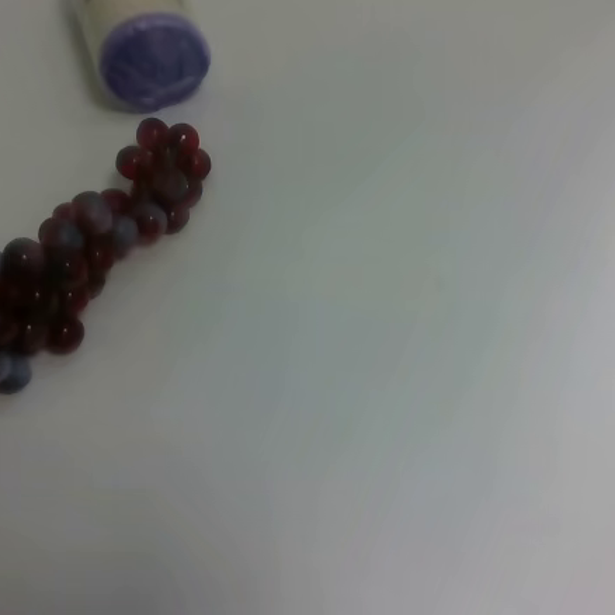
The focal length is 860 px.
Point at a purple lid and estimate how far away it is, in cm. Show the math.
Pixel: (156, 56)
Opposite edges: (107, 84), (202, 36)
Span in the image = √((202 - 107)² + (84 - 36)²) = 106 px
Real span ≈ 6.2 cm
Depth = focal length × real span / span in the image = 860 × 6.2 / 106 = 50.3 cm
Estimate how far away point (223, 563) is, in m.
0.372
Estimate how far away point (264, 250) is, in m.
0.470
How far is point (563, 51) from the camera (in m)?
0.561
